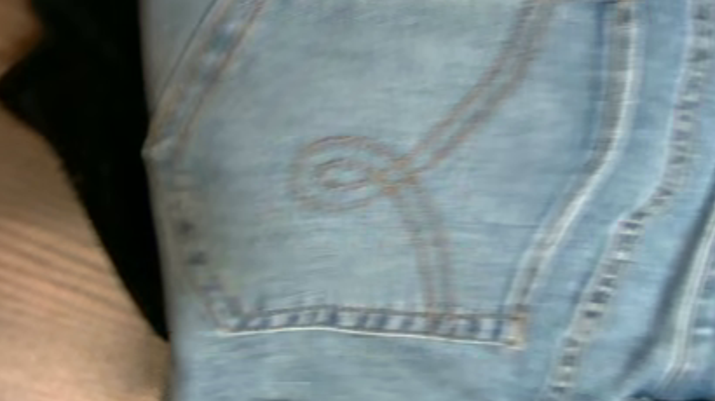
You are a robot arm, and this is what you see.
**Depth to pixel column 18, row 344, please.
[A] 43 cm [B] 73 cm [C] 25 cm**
[C]

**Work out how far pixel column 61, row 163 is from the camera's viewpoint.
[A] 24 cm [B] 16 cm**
[A]

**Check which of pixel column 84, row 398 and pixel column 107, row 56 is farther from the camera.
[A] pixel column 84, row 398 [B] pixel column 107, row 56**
[A]

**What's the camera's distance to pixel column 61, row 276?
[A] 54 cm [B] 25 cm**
[B]

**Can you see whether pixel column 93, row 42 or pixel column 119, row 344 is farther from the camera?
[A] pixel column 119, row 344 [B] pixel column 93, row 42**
[A]

